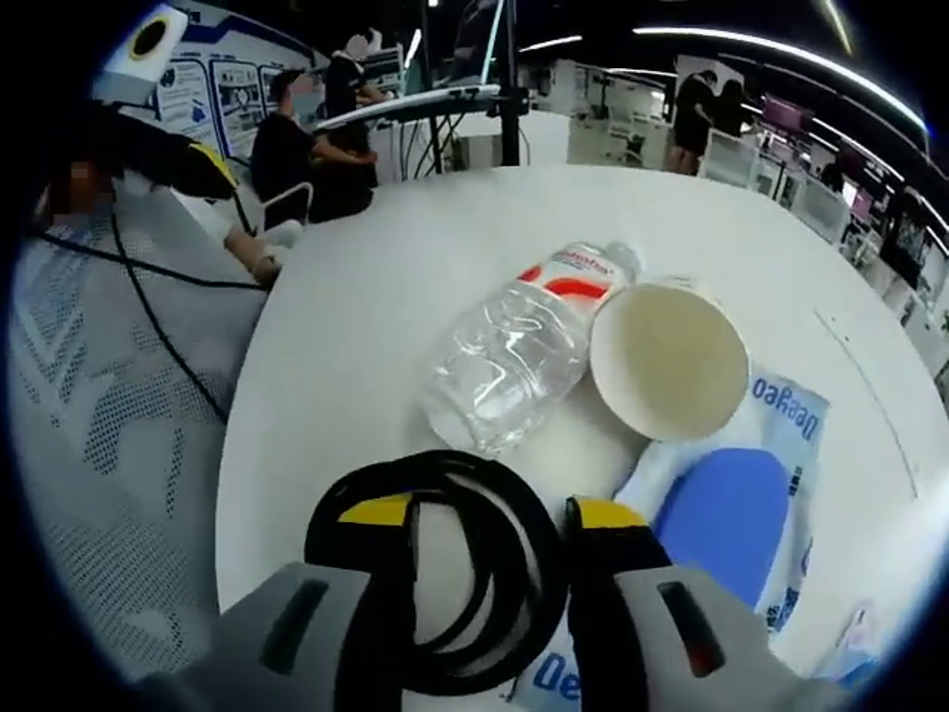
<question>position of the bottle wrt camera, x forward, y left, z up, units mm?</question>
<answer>(126, -9, 3)</answer>
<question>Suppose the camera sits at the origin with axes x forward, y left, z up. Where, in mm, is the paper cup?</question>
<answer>(113, -74, -1)</answer>
